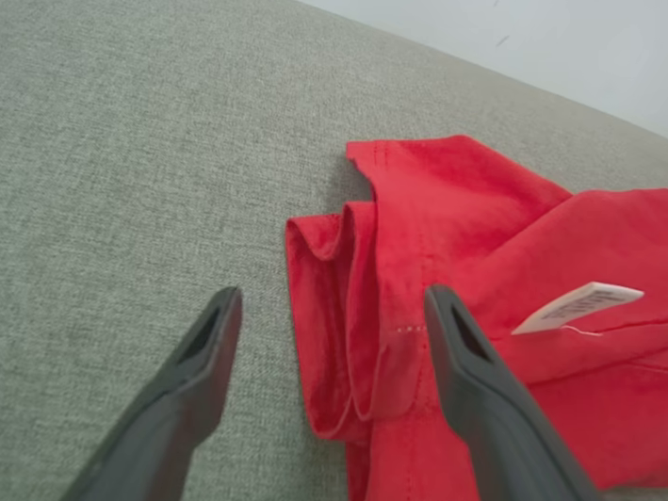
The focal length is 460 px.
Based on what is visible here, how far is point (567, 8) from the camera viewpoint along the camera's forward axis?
21.50 inches

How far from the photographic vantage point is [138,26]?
22.6cm

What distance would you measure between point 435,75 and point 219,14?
14.3 centimetres

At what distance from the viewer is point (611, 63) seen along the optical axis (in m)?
0.59

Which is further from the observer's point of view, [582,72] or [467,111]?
[582,72]

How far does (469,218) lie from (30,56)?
18.5 centimetres

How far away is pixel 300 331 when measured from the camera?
0.14 metres

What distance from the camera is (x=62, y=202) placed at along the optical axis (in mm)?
142

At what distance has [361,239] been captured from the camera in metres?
0.16

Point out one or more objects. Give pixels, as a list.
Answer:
- tag (578,306)

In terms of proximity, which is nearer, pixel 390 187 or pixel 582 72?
pixel 390 187

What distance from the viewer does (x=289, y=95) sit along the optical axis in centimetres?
22.4

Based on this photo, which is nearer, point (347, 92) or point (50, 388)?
point (50, 388)

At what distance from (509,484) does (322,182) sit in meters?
0.14

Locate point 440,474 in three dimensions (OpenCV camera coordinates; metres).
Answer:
(0.029, 0.062, 0.120)

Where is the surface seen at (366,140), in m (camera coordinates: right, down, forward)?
(0.014, -0.051, 0.220)

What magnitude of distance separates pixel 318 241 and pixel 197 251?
0.135ft

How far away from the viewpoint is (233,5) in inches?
11.41
